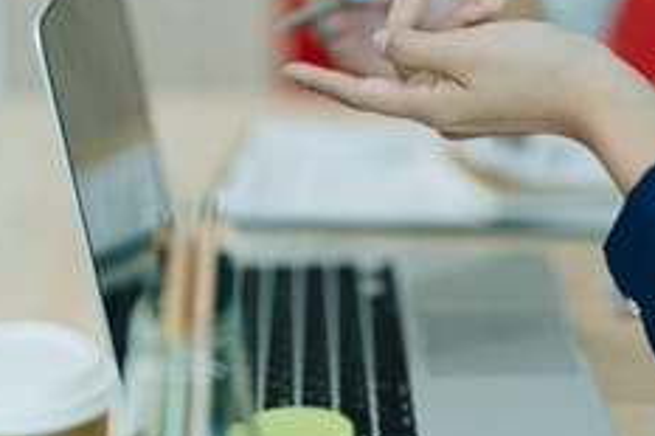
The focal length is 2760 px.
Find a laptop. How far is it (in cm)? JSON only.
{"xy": [327, 293], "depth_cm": 138.2}
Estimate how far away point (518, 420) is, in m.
1.226
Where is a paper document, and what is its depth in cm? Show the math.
Position in the image: (411, 178)
Opposite edges: (229, 170), (619, 195)
Span in pixels = √((619 − 229)² + (195 − 170)²) = 391 px
True span ≈ 22.2 cm
Depth = focal length × true span ÷ span in pixels = 2760 × 22.2 ÷ 391 = 156.7 cm
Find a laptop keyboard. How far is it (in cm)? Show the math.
Position in the image: (327, 341)
Opposite edges: (223, 257), (414, 426)
Span in pixels = √((414 − 223)² + (426 − 257)²) = 255 px
True span ≈ 12.1 cm
Depth = focal length × true span ÷ span in pixels = 2760 × 12.1 ÷ 255 = 131.0 cm
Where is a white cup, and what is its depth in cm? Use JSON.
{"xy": [15, 395], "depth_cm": 109.4}
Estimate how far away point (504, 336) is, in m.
1.338
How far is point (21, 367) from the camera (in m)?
1.119
